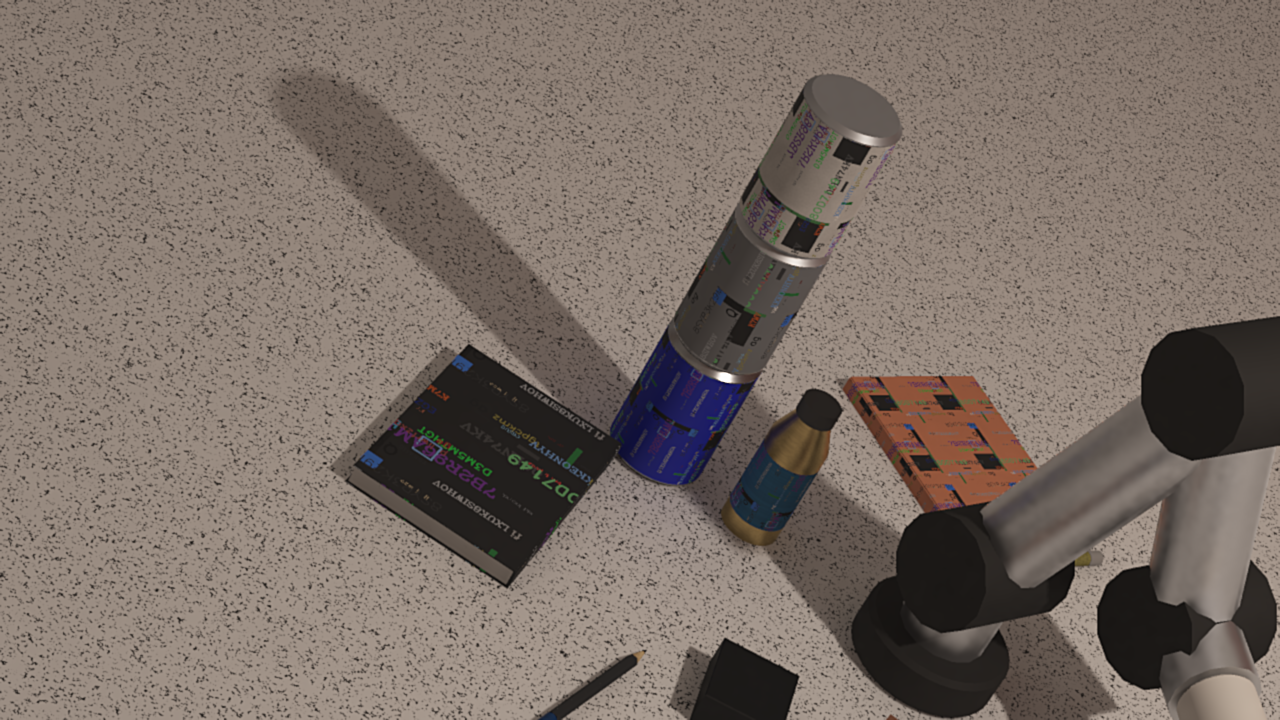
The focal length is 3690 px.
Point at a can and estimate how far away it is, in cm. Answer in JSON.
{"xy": [677, 413], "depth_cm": 259.7}
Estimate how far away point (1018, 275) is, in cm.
307.0
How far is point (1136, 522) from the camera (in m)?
2.87
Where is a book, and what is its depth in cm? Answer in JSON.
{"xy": [941, 437], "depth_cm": 281.3}
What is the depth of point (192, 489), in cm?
241.6
